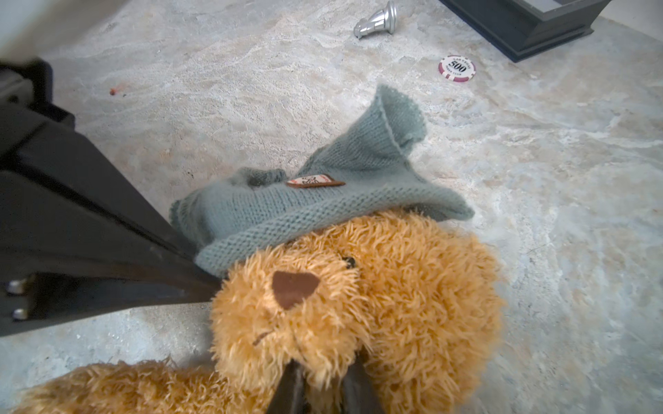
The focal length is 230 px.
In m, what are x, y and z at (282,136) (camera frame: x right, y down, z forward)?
(-0.037, -0.081, 0.234)

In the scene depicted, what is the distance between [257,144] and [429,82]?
0.664ft

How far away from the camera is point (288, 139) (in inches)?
9.14

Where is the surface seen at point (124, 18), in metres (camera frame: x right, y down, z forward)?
(-0.270, -0.267, 0.325)

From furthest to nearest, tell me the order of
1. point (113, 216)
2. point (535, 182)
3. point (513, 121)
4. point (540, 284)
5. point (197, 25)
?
point (197, 25) > point (513, 121) > point (535, 182) > point (540, 284) > point (113, 216)

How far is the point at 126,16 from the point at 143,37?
0.062 m

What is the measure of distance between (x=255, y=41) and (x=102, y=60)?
0.187 m

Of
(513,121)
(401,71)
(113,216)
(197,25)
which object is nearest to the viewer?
(113,216)

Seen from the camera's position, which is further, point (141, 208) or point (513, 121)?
point (513, 121)

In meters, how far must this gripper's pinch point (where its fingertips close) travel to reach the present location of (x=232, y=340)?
0.035

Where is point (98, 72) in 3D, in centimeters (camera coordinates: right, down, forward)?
(-26.4, -17.0, 28.0)

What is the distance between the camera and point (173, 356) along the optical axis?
0.520 ft

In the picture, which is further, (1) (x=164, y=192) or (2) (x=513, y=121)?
(2) (x=513, y=121)

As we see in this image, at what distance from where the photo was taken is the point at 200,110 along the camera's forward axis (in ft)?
0.823

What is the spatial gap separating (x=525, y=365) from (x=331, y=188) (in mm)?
172

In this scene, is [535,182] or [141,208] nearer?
[141,208]

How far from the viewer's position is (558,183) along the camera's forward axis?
20.7 centimetres

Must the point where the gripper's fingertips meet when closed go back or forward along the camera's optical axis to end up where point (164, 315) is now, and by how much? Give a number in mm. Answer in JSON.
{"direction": "forward", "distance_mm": 75}

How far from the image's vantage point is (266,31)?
0.306 m

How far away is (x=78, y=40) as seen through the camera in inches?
12.05

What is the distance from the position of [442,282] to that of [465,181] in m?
0.157

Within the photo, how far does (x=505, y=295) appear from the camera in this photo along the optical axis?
0.170 metres

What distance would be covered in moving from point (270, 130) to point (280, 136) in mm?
14

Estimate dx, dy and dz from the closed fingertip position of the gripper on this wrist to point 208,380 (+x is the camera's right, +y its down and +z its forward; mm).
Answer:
(-50, 18, 14)

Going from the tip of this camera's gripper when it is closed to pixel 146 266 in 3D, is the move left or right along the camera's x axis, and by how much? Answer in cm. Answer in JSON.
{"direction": "left", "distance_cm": 6.1}

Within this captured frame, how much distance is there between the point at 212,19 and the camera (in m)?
0.319

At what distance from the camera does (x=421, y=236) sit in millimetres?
96
